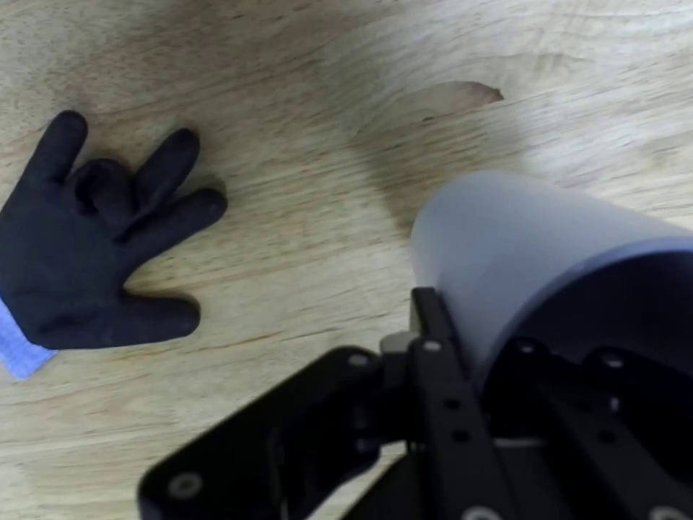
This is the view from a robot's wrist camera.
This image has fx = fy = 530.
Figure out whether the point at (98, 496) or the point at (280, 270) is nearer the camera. The point at (280, 270).
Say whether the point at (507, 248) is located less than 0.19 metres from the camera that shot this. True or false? True.
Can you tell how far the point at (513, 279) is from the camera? 0.125 metres.
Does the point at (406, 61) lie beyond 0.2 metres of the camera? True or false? True.
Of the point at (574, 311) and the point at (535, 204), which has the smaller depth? The point at (535, 204).
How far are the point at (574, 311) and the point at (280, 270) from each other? 0.155 metres.
